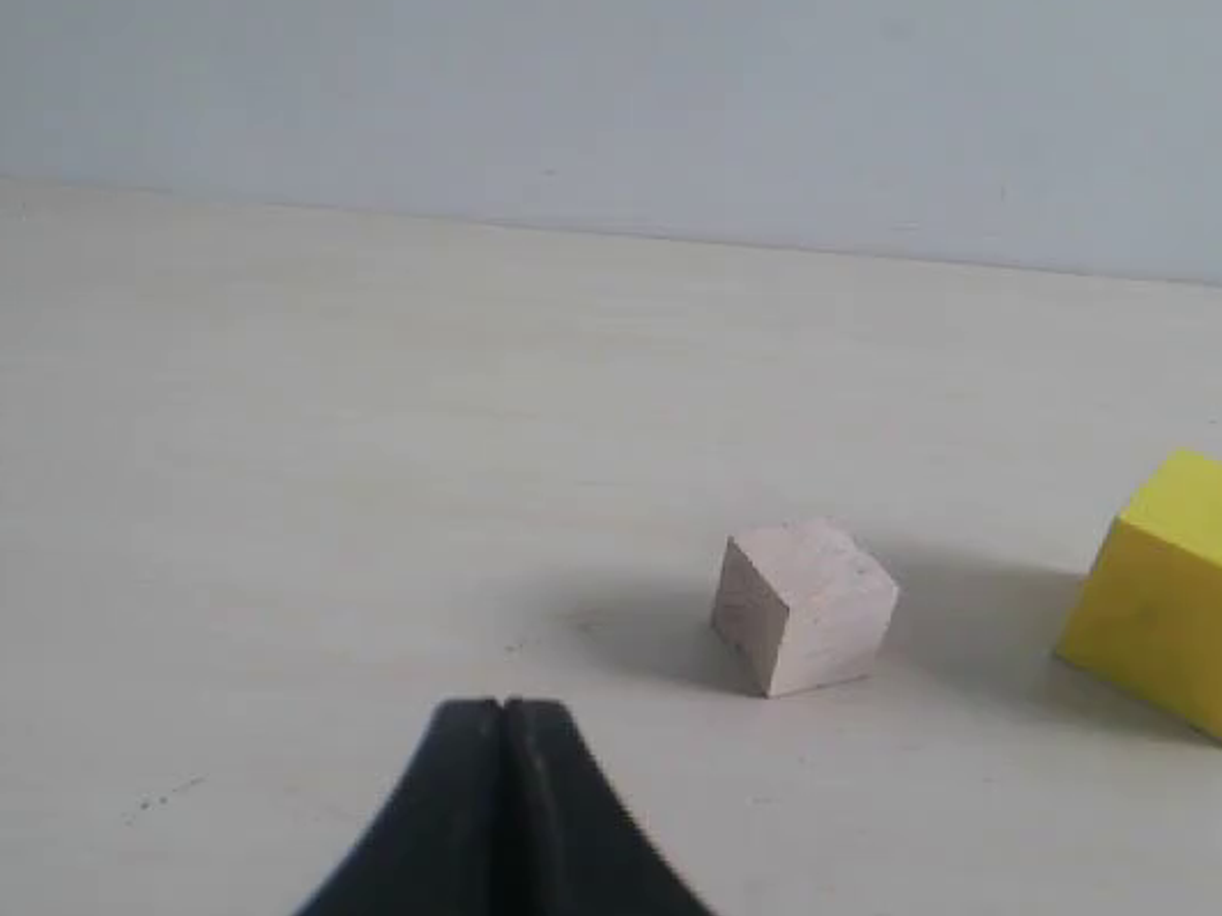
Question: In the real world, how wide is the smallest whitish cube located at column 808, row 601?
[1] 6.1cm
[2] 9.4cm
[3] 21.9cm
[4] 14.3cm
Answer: 1

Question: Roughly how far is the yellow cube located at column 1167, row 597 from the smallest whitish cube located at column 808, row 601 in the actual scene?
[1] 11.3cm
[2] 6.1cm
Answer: 1

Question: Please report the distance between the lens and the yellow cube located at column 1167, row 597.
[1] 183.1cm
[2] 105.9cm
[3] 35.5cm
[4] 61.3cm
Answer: 3

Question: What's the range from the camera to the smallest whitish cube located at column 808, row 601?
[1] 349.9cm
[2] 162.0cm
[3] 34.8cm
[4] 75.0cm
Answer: 3

